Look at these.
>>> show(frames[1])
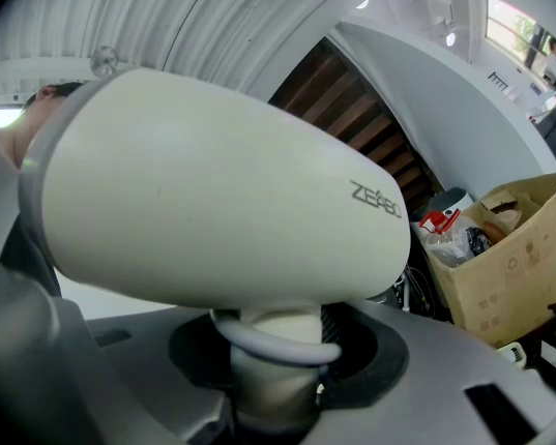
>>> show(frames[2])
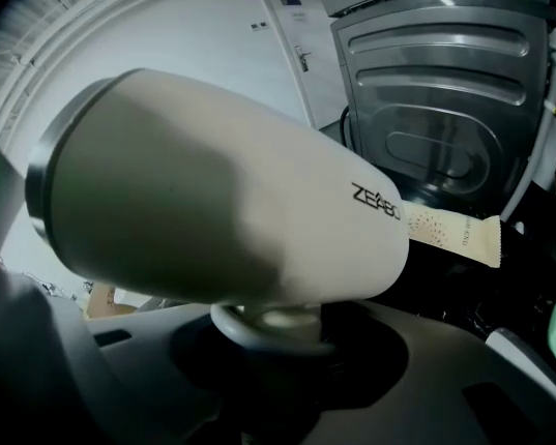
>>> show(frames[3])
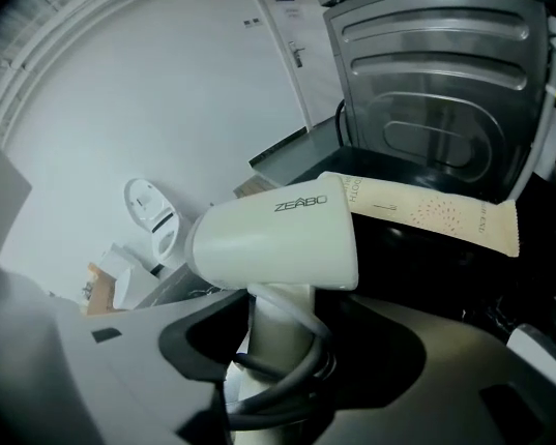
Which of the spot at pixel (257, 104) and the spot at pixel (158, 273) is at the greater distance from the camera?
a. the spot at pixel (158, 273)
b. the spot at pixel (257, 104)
a. the spot at pixel (158, 273)
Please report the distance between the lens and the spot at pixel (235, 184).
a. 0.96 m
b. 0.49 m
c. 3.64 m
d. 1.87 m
d. 1.87 m
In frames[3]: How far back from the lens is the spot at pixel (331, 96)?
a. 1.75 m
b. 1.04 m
a. 1.75 m
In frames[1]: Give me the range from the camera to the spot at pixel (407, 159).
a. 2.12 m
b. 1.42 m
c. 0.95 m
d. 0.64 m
b. 1.42 m
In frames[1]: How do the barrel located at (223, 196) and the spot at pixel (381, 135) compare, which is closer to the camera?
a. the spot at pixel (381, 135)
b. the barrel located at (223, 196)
b. the barrel located at (223, 196)
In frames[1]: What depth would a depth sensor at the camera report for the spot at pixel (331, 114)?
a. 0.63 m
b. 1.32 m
b. 1.32 m
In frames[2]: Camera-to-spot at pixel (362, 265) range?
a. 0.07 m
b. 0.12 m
a. 0.07 m
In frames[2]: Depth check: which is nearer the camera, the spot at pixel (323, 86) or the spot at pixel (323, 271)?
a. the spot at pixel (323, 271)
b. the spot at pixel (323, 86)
a. the spot at pixel (323, 271)
